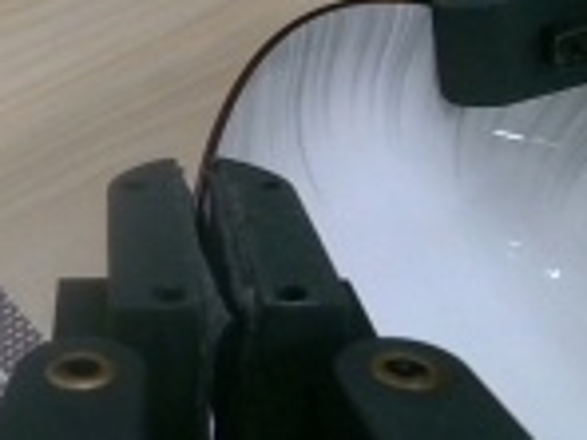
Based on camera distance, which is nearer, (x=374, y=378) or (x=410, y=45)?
(x=374, y=378)

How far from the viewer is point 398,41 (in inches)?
7.52

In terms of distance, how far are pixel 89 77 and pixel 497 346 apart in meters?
0.12

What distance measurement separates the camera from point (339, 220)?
185mm

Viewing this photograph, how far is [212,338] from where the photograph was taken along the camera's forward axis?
0.279 feet

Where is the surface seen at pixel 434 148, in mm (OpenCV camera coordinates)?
(30, -16, 201)

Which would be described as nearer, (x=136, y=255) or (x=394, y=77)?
(x=136, y=255)

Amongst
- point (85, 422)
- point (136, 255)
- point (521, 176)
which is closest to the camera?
point (85, 422)

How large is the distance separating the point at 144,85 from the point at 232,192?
13.4 centimetres

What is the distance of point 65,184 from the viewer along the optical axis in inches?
7.79

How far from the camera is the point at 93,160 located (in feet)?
0.68

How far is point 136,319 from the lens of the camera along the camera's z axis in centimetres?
7.8

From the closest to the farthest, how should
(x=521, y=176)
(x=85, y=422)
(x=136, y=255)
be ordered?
(x=85, y=422) → (x=136, y=255) → (x=521, y=176)

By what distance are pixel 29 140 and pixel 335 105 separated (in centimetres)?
7.4

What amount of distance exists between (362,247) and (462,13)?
5.1 centimetres

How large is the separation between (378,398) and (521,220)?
15.0 cm

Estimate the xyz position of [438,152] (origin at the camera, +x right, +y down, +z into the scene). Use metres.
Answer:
(0.031, -0.015, 0.202)

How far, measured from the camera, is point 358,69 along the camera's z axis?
186 mm

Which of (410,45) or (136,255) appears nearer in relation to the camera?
(136,255)

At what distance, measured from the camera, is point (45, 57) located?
0.22m

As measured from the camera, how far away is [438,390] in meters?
0.07

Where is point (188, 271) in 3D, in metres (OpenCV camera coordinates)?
(-0.010, 0.005, 0.084)

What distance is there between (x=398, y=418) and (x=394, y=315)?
0.401 feet
